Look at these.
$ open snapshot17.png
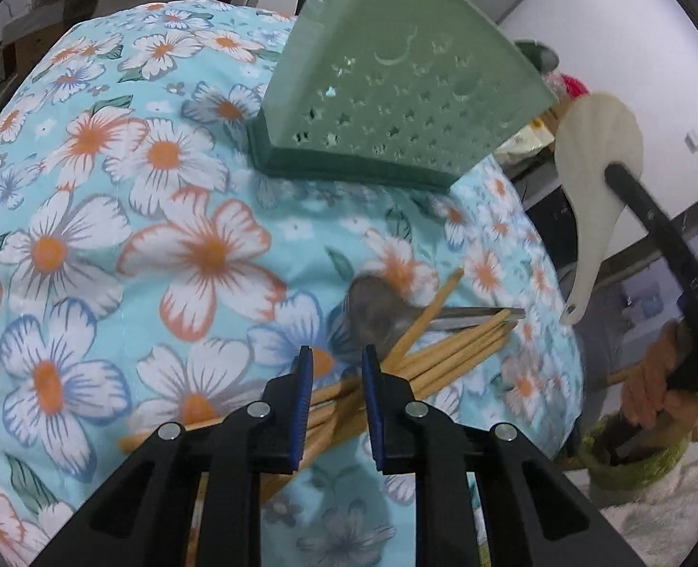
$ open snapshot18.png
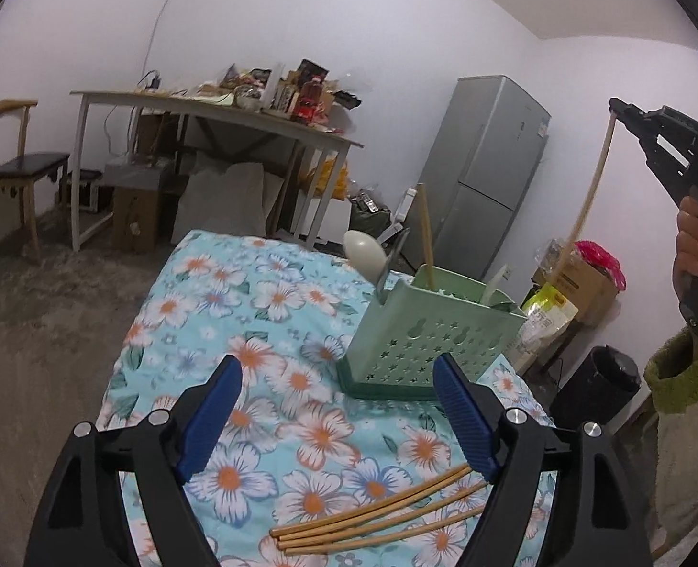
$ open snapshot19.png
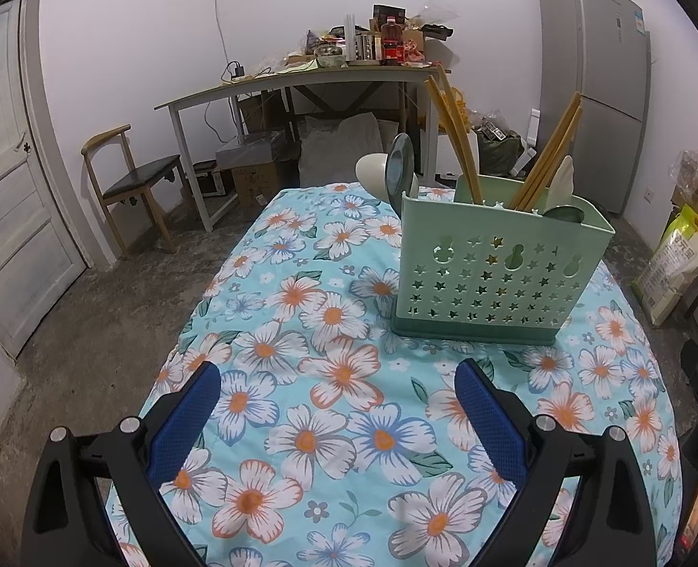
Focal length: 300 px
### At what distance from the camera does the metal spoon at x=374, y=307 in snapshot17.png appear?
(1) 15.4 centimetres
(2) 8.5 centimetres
1

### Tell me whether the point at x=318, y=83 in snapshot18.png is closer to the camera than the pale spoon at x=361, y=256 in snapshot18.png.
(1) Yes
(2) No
2

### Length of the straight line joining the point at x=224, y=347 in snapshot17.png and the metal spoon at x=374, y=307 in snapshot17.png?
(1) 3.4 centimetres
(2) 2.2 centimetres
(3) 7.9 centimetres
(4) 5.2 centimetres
3

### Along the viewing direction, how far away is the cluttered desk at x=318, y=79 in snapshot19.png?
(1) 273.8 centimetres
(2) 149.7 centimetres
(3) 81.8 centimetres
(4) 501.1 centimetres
3

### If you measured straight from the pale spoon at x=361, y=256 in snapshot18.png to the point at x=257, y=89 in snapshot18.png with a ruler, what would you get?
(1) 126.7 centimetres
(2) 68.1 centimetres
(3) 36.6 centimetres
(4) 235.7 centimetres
1

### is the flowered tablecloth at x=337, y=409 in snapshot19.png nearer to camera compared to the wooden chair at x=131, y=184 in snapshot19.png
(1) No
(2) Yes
2

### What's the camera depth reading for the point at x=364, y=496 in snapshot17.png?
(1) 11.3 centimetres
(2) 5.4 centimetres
1

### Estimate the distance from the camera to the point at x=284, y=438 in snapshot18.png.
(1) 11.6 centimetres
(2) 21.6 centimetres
2

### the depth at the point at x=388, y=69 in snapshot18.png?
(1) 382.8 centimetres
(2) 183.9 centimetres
2

